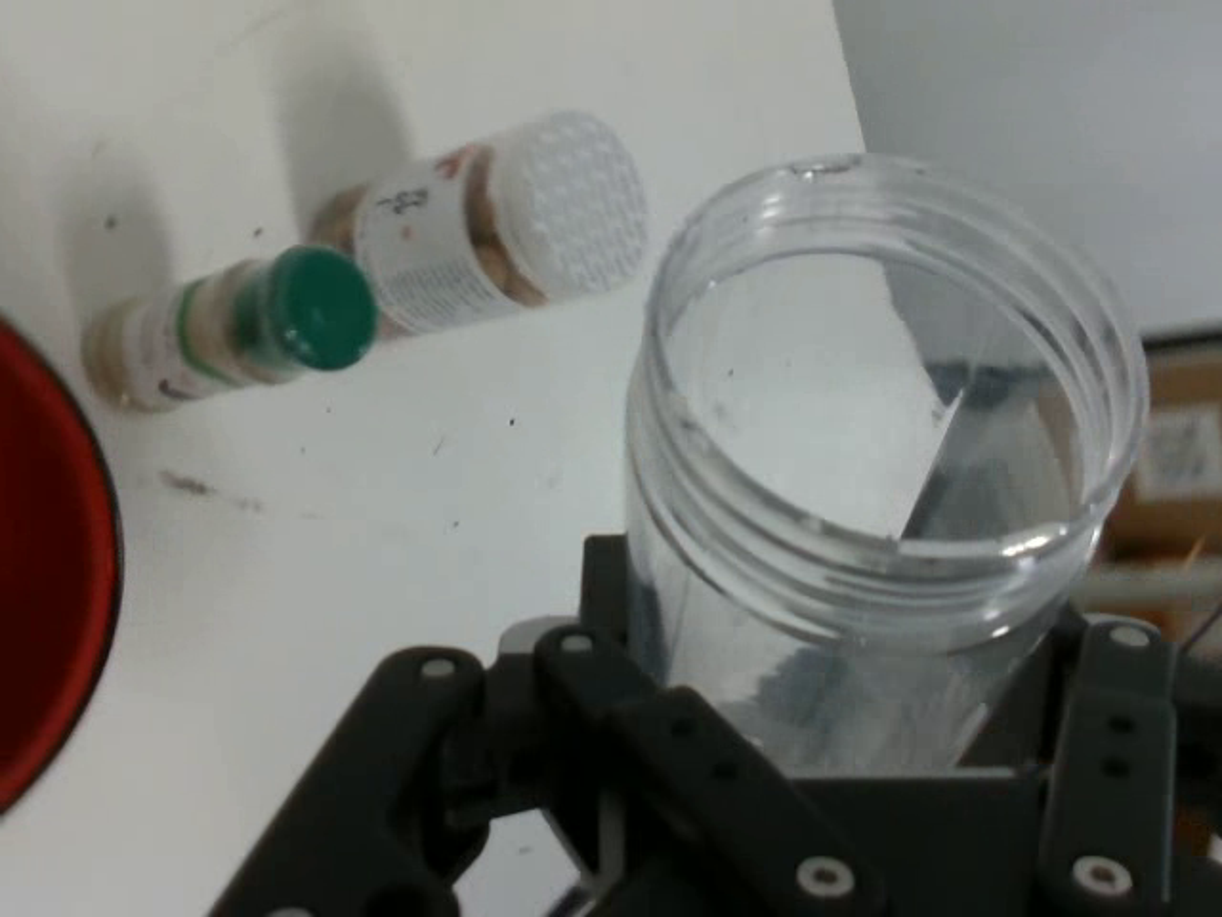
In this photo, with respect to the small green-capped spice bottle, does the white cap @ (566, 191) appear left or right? right
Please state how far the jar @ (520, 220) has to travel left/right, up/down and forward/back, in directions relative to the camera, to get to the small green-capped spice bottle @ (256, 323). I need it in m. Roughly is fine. left by 0.07, down by 0.04, back by 0.05
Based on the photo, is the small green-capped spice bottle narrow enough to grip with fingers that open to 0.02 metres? nope
